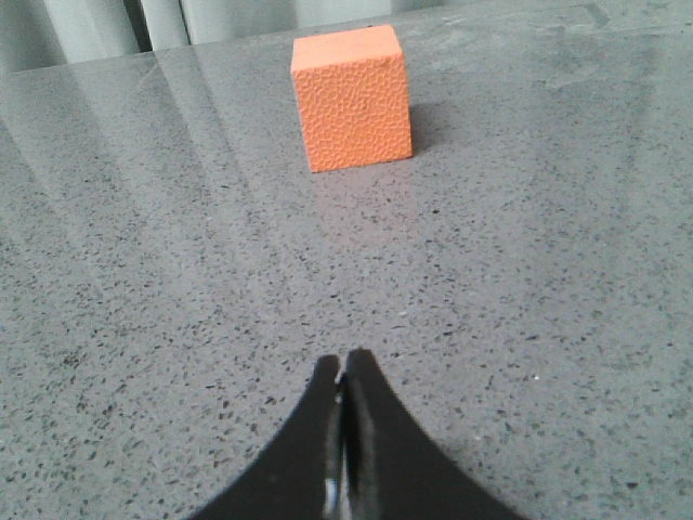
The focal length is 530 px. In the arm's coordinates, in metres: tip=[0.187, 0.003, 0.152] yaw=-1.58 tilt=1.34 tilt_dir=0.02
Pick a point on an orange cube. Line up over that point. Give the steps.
Orange cube: at (352, 98)
Spot straight below the gripper: (383, 513)
Error right in the picture ~ 0.002 m
Error up in the picture ~ 0.203 m
Picture right, in the arm's axes = (cos(yaw), sin(yaw)) = (cos(-1.58), sin(-1.58)) = (-0.009, -1.000)
Picture up, in the arm's axes = (-sin(yaw), cos(yaw)) = (1.000, -0.009)
Move = error right * picture right + error up * picture up = 0.002 * (-0.009, -1.000) + 0.203 * (1.000, -0.009) = (0.203, -0.004) m
Goal = tip + move = (0.187, 0.003) + (0.203, -0.004) = (0.390, -0.001) m
Distance to move = sqrt(0.203**2 + (-0.004)**2) = 0.203 m
Lined up already (within 0.02 m)? 0.203 >= 0.02, so no
